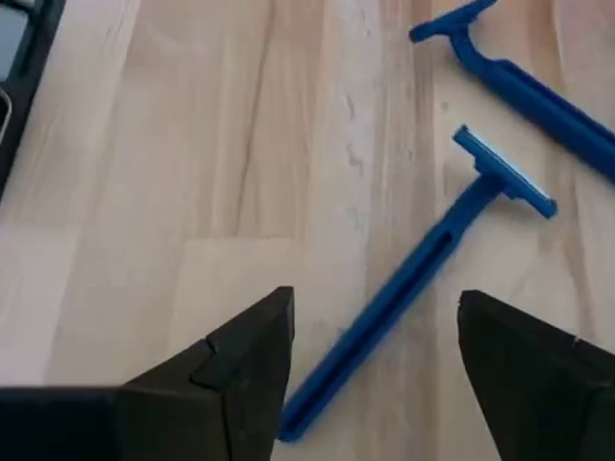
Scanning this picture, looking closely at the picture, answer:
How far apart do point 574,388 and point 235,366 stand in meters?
0.051

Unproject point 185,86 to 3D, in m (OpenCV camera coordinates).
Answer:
(-0.053, -0.063, 0.184)

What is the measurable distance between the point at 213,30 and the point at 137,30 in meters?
0.039

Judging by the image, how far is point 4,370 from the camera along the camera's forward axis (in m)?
0.161

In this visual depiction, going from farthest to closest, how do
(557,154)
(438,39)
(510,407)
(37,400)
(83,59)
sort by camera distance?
(83,59), (438,39), (557,154), (510,407), (37,400)

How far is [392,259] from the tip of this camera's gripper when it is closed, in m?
0.037

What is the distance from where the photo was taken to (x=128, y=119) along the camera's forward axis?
0.185m

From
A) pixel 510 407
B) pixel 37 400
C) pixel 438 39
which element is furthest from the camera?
pixel 438 39

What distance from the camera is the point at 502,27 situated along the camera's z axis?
16.0cm

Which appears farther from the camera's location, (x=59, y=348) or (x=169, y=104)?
(x=169, y=104)

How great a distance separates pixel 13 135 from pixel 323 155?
13.8 centimetres

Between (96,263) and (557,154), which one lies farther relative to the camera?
(96,263)

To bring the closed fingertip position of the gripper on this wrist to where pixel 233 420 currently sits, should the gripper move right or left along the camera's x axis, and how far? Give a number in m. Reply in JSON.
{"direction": "left", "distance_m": 0.029}

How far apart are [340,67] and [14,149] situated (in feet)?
0.484

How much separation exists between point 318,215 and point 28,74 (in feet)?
0.514

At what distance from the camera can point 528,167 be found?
0.464 feet

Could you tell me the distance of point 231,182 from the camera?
16.5 cm

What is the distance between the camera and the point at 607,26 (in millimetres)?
151

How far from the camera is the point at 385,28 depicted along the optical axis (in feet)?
0.563

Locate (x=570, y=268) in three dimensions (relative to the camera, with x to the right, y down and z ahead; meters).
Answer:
(0.086, 0.012, 0.129)

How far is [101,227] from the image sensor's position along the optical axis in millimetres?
171

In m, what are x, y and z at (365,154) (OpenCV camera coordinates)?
(0.022, -0.029, 0.156)

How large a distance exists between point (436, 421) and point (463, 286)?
43mm

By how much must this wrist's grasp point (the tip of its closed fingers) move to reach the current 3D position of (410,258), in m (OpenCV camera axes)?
(0.018, -0.009, 0.031)

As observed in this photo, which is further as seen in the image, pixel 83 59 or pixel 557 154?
pixel 83 59

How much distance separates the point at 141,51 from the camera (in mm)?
196

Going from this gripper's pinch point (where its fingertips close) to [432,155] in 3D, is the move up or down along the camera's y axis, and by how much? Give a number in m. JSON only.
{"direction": "up", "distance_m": 0.047}
